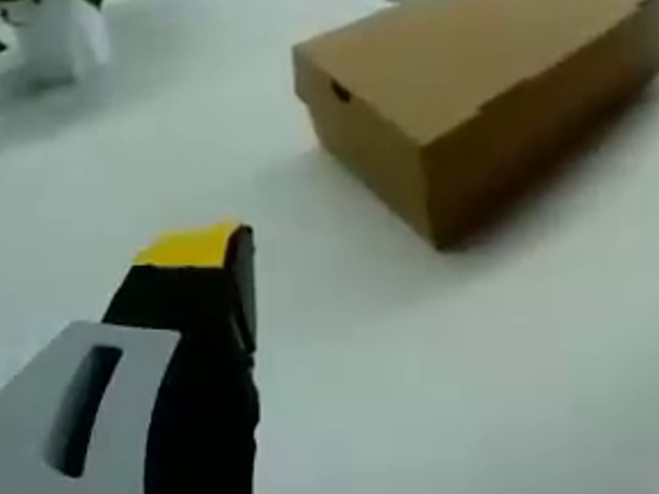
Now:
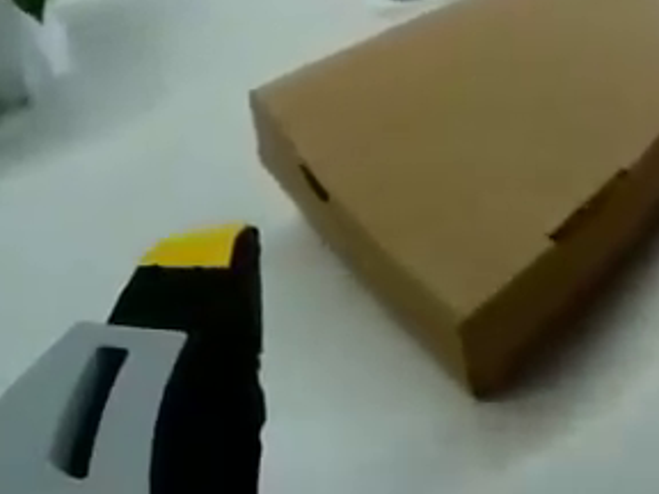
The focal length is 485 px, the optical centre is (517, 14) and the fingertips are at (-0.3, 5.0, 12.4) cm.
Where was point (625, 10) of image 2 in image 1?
out of view
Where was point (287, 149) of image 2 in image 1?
[320, 77]
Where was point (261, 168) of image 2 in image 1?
[295, 99]
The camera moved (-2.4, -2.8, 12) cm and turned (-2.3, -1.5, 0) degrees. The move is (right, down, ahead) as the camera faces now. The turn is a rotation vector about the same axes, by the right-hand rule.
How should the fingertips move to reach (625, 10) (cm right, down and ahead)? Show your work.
Match in image 1: out of view, so can't triangulate
Depth by eye: about 27.3 cm
Right of the camera = (x - centre x) * depth / focal length = (625 - 517) * 27.3 / 485 = 6.1 cm
Down from the camera = (y - centre y) * depth / focal length = (10 - 14) * 27.3 / 485 = -0.2 cm
Offset = (right, down, depth) - fingertips = (6.1, -0.2, 27.3) - (-0.3, 5.0, 12.4) = (6.4, -5.2, 14.9) cm
Between the fingers? no
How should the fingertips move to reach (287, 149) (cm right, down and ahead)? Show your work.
Match in image 1: (320, 77)
Lens distortion: too large to triangulate
Depth by eye: about 17.9 cm
Right of the camera: about -9.5 cm
Down from the camera: about 5.6 cm
Offset = (right, down, depth) - fingertips = (-9.5, 5.6, 17.9) - (-0.3, 5.0, 12.4) = (-9.2, 0.6, 5.5) cm
Between the fingers? no
